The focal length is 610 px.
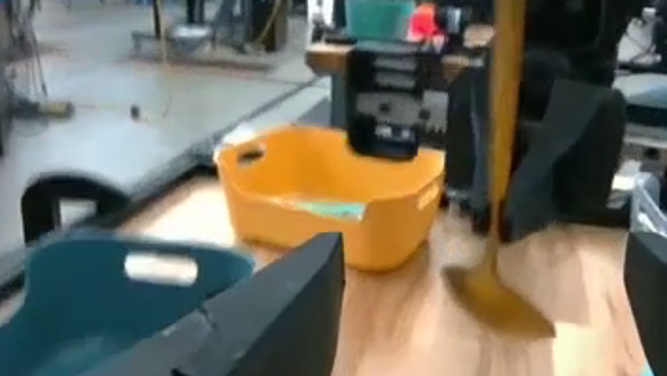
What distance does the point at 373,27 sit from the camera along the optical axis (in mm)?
1943

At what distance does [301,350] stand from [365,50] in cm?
21.7

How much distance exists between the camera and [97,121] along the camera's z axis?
12.700ft

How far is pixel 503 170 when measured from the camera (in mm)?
195

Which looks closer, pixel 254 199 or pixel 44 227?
pixel 254 199

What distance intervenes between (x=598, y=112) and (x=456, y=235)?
40.8cm

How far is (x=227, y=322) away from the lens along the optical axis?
7.4cm

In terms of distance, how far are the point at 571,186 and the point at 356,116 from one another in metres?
0.11

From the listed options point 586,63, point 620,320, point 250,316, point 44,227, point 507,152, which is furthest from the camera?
point 44,227

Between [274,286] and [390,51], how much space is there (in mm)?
211

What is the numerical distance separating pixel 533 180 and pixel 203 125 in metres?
3.74

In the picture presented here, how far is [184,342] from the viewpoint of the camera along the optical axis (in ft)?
0.23

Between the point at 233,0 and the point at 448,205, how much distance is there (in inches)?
203.15

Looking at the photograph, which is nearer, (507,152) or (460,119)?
(507,152)

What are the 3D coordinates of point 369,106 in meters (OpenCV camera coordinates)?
(0.018, -0.039, 0.291)

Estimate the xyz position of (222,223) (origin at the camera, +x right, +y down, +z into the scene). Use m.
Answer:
(-0.108, 0.035, 0.643)

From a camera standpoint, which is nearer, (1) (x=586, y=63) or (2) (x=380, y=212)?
(1) (x=586, y=63)

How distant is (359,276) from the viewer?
1.793 feet

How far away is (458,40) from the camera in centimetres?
175.3

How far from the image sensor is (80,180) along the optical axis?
62.8 centimetres

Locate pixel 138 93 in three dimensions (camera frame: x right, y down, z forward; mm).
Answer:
(-1307, -656, 4442)

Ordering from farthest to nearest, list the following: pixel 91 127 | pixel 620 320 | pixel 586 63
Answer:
pixel 91 127 → pixel 620 320 → pixel 586 63

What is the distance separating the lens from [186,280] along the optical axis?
428 mm
